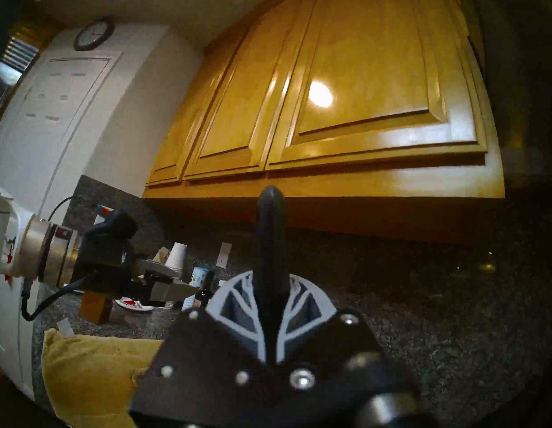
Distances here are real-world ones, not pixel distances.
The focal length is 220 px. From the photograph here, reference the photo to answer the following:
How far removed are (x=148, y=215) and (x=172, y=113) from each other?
60.1 cm

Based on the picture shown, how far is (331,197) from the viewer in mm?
391

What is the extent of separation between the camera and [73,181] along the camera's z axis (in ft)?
2.808

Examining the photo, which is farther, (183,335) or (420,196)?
(420,196)

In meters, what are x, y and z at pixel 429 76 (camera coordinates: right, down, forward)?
(0.255, -0.227, 0.311)

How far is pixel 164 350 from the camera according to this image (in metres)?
0.061

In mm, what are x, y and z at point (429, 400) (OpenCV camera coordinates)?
(343, 413, 373)

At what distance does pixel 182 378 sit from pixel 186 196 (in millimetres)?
750

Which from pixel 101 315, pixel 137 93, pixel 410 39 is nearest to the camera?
pixel 410 39

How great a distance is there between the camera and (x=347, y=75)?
1.399 feet

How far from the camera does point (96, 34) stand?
1010 mm

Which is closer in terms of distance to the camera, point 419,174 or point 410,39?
point 419,174

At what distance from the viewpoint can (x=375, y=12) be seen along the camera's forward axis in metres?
0.435

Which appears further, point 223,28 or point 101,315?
point 223,28

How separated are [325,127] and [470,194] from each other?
0.876ft

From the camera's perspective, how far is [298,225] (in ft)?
2.323

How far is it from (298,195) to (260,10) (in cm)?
110.8

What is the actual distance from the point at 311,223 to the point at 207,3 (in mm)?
1345

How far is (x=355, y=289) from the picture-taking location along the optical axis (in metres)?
0.572

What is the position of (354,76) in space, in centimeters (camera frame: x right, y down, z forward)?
(16.1, -27.8, 41.2)

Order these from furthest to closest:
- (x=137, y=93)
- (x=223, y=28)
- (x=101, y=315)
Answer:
(x=223, y=28) → (x=137, y=93) → (x=101, y=315)

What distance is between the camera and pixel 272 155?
487 millimetres

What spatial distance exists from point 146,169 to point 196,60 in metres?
0.810
